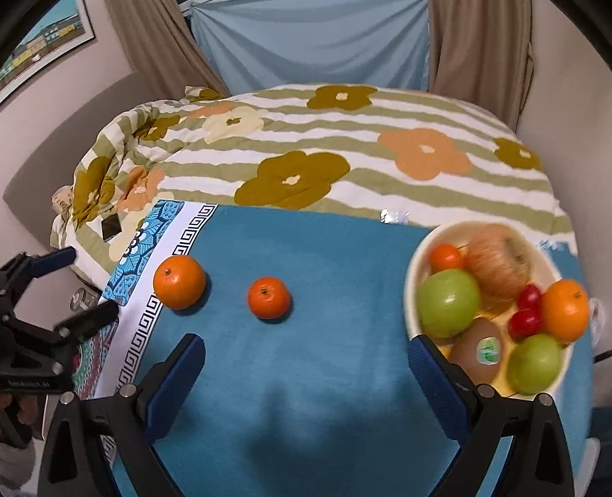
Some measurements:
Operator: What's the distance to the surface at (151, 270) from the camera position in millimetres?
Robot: roughly 280 mm
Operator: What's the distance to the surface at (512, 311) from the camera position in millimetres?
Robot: roughly 182 mm
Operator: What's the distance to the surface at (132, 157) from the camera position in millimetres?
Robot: roughly 784 mm
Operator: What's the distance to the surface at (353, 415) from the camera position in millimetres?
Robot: roughly 164 mm
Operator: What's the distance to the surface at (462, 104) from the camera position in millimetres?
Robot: roughly 816 mm
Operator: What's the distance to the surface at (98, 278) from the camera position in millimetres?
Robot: roughly 557 mm
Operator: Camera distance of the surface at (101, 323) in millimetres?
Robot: roughly 118 mm
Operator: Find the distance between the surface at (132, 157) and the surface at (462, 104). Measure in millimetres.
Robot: roughly 1424 mm
